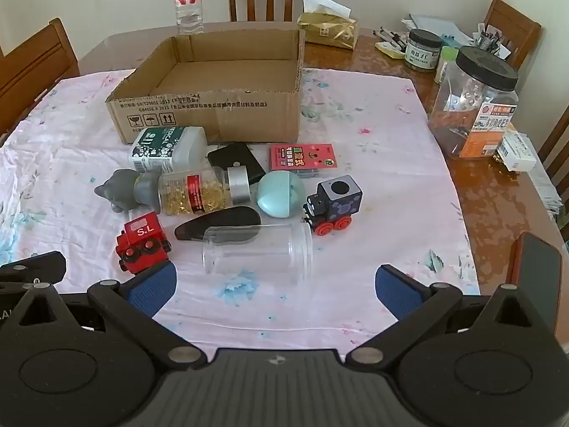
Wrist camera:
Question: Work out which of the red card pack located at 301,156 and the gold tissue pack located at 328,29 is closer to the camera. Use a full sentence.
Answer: Depth-wise, of the red card pack located at 301,156 and the gold tissue pack located at 328,29, the nearer is the red card pack.

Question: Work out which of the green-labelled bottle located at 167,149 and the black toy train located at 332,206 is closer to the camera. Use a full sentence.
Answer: Depth-wise, of the green-labelled bottle located at 167,149 and the black toy train located at 332,206, the nearer is the black toy train.

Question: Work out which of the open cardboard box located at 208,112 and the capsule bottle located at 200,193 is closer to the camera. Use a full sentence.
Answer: Depth-wise, of the open cardboard box located at 208,112 and the capsule bottle located at 200,193, the nearer is the capsule bottle.

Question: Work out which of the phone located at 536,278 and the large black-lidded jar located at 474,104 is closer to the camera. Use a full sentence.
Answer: Depth-wise, of the phone located at 536,278 and the large black-lidded jar located at 474,104, the nearer is the phone.

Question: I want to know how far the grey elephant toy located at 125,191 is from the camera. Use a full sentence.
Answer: The camera sees the grey elephant toy located at 125,191 at a depth of 29.8 cm.

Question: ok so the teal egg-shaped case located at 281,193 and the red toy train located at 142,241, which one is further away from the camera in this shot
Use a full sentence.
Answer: Of the teal egg-shaped case located at 281,193 and the red toy train located at 142,241, the more remote from the camera is the teal egg-shaped case.

